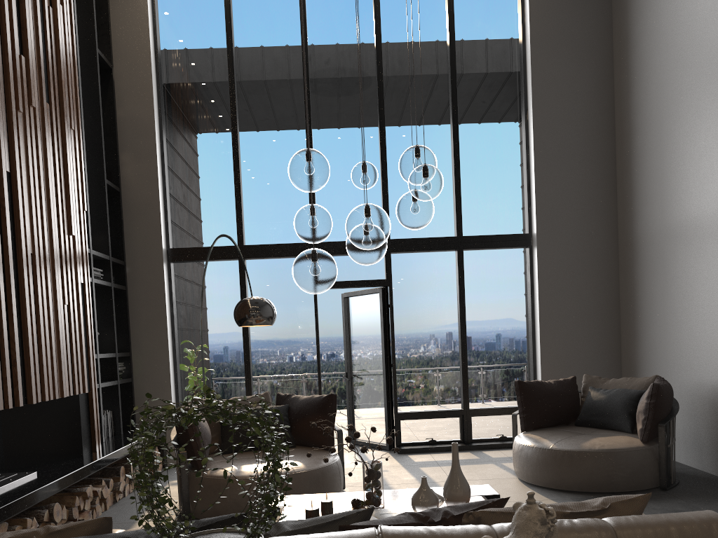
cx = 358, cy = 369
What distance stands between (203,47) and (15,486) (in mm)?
5441

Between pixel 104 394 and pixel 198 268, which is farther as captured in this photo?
pixel 198 268

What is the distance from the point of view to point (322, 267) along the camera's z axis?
123 inches

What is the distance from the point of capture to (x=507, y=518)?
187 cm

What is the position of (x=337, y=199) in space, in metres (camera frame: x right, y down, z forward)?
(-0.25, -2.00, 7.26)

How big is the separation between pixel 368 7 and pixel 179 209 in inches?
128

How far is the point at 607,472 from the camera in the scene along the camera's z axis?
496 cm

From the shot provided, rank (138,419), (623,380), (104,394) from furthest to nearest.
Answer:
(138,419), (104,394), (623,380)

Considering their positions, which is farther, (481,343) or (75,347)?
(481,343)

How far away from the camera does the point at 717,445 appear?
542cm

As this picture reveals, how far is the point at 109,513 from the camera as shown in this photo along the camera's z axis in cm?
515

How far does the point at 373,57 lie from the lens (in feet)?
23.6

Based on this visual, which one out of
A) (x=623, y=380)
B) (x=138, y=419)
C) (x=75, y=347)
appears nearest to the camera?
(x=75, y=347)

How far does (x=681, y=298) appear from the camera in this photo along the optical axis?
587 cm

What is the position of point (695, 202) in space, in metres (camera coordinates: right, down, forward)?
(3.06, -1.51, 5.57)

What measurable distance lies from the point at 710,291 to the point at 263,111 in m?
5.13

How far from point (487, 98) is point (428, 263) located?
2063mm

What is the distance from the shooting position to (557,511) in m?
1.89

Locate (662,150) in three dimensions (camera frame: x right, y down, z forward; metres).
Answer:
(3.01, -2.17, 6.09)

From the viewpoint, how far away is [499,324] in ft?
24.3

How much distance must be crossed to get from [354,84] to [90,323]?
4.13 metres

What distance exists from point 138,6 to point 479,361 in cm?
558

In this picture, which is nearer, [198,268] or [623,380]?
[623,380]
